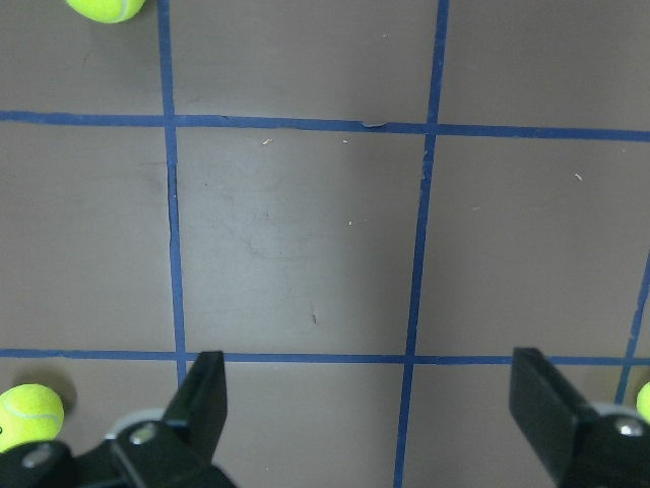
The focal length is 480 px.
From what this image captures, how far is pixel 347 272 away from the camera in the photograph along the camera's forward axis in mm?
474

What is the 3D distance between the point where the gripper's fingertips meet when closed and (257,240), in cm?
31.6

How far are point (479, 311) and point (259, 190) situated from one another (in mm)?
255

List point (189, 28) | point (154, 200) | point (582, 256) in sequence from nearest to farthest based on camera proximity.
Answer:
1. point (189, 28)
2. point (154, 200)
3. point (582, 256)

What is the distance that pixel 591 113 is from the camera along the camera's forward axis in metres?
0.439

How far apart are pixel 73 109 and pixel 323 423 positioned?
398mm

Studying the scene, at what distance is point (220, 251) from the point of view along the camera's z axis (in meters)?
0.463

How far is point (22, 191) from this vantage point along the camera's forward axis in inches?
17.34

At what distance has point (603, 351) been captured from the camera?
0.508 metres

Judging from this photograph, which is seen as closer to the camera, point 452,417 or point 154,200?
point 154,200

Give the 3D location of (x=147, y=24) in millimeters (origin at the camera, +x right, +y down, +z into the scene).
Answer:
(-159, -186, 406)

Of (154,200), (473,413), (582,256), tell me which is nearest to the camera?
(154,200)

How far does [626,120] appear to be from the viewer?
442 millimetres

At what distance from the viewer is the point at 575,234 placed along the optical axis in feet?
1.545

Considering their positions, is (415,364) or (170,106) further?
(415,364)

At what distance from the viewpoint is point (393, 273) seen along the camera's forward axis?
18.73 inches

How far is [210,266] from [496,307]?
29.2 cm

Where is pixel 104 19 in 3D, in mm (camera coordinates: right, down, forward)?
(-179, -174, 370)

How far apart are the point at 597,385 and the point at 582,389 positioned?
0.67 inches

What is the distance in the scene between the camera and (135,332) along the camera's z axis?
48.3 cm

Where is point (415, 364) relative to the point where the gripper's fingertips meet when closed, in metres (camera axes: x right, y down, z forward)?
(0.077, 0.091, 0.346)

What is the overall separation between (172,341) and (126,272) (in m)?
0.083

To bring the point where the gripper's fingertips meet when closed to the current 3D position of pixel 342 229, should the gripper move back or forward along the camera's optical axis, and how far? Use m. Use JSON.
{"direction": "forward", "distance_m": 0.302}

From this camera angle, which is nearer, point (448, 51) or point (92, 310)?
point (448, 51)

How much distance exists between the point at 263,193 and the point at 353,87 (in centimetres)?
12.7

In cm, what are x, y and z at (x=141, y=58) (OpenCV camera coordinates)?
(-16.7, -16.0, 41.3)

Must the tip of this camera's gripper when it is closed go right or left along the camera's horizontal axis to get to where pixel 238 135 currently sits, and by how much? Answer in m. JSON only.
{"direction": "left", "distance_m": 0.098}
